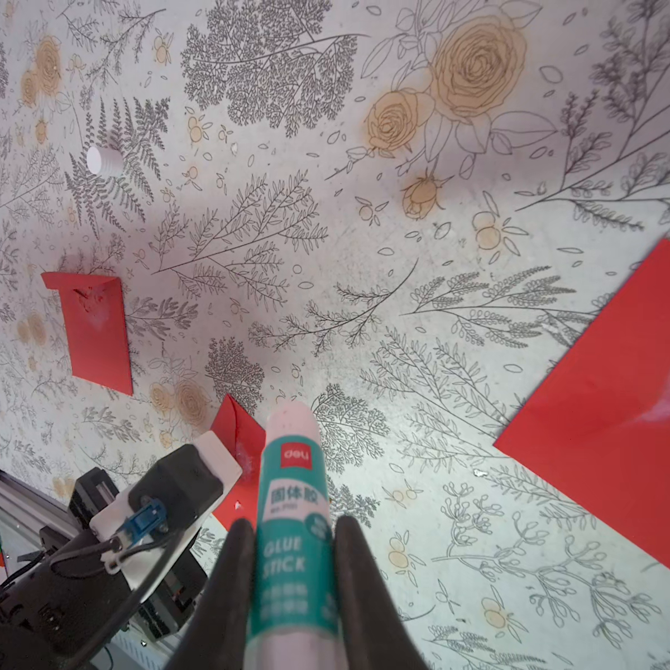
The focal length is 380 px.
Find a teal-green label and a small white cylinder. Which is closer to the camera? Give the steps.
Teal-green label: at (296, 570), depth: about 7.5 cm
Small white cylinder: at (103, 159), depth: about 30.4 cm
Comparison: 7.5 < 30.4
Closer: teal-green label
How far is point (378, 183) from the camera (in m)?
0.21
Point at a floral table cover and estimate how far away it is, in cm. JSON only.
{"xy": [396, 189], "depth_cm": 20.3}
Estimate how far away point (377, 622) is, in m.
0.06
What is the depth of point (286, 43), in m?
0.22
